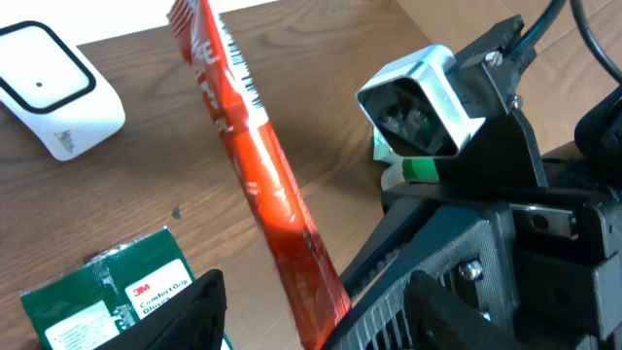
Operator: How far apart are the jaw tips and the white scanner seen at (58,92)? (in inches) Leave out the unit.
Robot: 14.4
